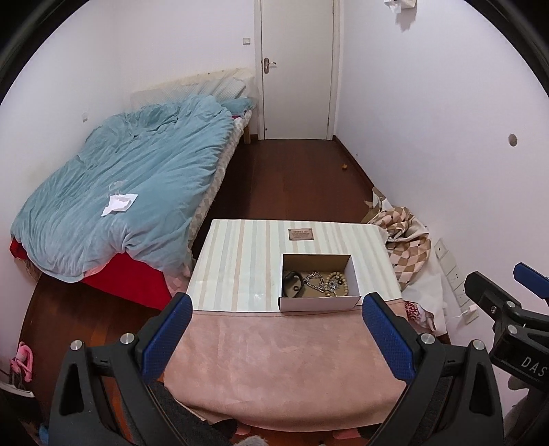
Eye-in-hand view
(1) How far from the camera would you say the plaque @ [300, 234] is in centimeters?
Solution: 65.6
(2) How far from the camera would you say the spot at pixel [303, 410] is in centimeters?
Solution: 30.4
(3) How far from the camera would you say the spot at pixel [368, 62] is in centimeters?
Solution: 119.4
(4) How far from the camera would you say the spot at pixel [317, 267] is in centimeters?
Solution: 53.8
